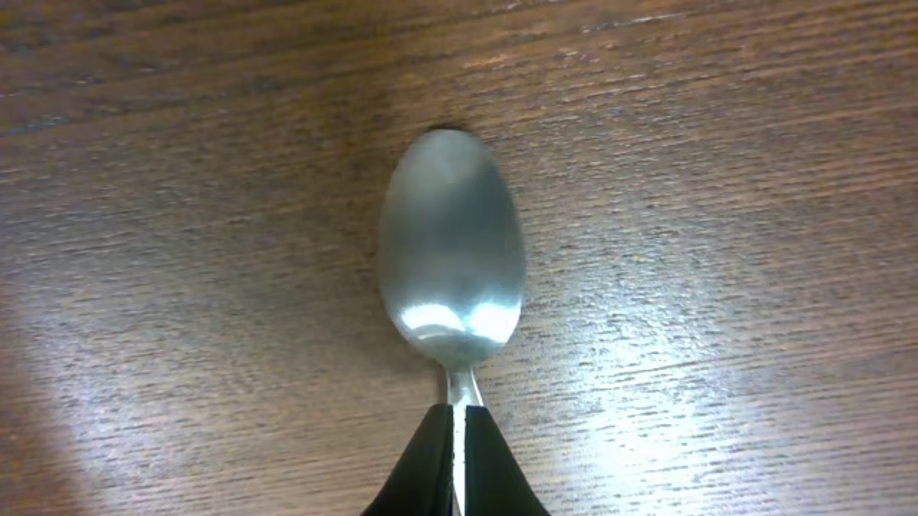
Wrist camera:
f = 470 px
what correction lines the end effector up with the spoon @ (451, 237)? horizontal and vertical
Use centimetres. Answer: 0.1 centimetres left, then 3.8 centimetres up
how far forward along the approach axis is the spoon relative to the finger tips
Use centimetres. Answer: about 0.9 centimetres
